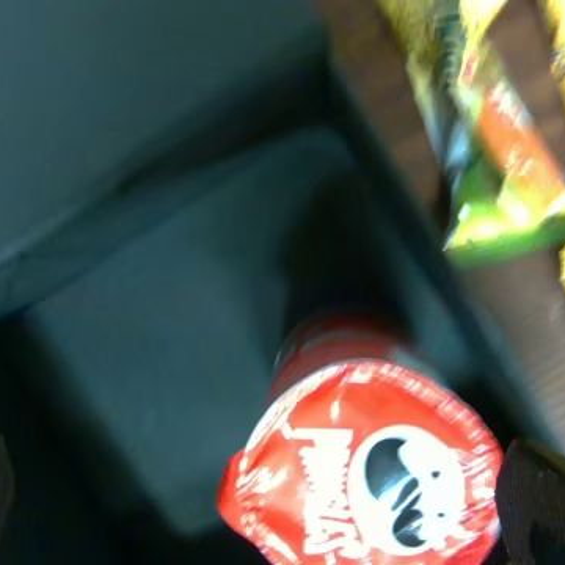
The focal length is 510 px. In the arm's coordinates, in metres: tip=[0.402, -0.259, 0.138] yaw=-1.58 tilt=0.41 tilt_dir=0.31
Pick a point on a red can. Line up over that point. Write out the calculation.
Red can: at (360, 479)
Where the gripper would land: (269, 391)
Error right in the image ≈ 0.025 m
Error up in the image ≈ -0.022 m
Image right, in the arm's axes = (cos(yaw), sin(yaw)) = (cos(-1.58), sin(-1.58)) = (-0.009, -1.000)
Image up, in the arm's axes = (-sin(yaw), cos(yaw)) = (1.000, -0.009)
Move = error right × image right + error up × image up = 0.025 × (-0.009, -1.000) + (-0.022) × (1.000, -0.009) = (-0.022, -0.025) m
New position = tip + move = (0.402, -0.259) + (-0.022, -0.025) = (0.380, -0.284) m
Distance to move = √((-0.022)² + (-0.025)²) = 0.033 m
Lined up to begin with (within 0.02 m)? 0.033 ≥ 0.02, so no
